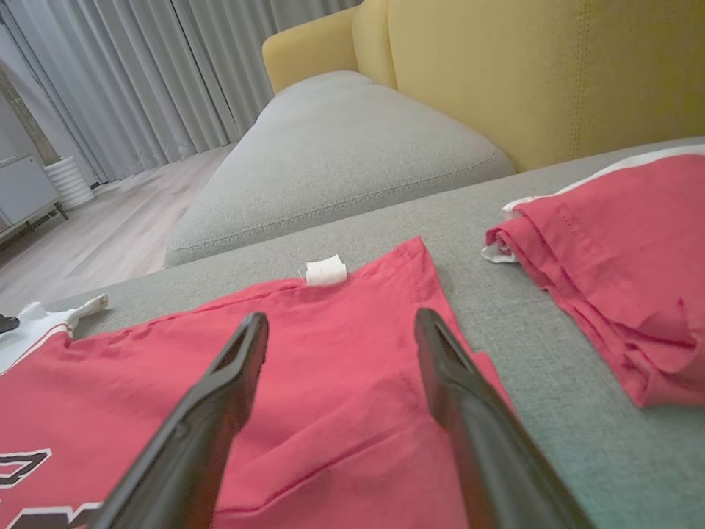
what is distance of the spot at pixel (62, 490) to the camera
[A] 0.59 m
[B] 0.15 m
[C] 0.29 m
B
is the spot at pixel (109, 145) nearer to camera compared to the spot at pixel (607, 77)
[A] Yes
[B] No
B
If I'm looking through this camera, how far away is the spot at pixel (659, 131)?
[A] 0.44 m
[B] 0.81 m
A
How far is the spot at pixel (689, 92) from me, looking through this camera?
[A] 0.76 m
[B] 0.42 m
B
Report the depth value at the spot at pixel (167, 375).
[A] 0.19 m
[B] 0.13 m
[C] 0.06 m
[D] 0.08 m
A
